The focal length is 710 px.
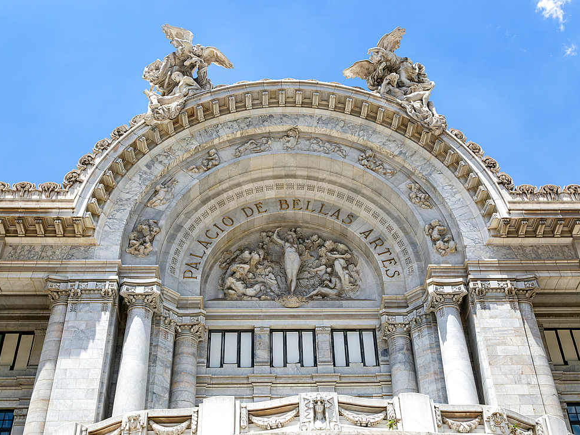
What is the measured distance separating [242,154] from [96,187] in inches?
243

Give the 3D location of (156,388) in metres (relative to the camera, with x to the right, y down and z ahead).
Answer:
(-4.51, 5.75, 23.87)

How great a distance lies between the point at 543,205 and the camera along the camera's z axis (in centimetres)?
2593

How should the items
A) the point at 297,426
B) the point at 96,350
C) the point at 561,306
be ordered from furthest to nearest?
the point at 561,306
the point at 96,350
the point at 297,426

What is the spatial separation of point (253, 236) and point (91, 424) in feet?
38.8

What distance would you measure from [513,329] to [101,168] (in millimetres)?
15940

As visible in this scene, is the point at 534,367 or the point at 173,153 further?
the point at 173,153

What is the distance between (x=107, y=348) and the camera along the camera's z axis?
76.9 ft

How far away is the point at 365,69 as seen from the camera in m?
31.0

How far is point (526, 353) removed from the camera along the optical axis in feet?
76.9

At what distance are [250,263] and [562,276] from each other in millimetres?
11939

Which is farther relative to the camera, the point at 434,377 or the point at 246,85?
the point at 246,85

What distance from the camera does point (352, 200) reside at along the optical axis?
29485 mm

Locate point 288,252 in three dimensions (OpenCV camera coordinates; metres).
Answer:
(-0.05, 1.45, 29.14)

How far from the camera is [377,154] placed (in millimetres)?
29205

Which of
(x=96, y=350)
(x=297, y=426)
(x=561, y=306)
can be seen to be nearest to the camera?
(x=297, y=426)

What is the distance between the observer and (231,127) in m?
29.2

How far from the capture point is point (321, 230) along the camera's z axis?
99.0ft

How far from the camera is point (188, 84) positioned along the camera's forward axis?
2914 cm

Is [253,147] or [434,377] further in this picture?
[253,147]

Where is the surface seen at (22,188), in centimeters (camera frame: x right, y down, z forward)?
(-961, -105, 2546)

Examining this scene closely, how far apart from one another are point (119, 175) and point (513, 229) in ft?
49.0

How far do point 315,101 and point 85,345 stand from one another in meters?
13.5
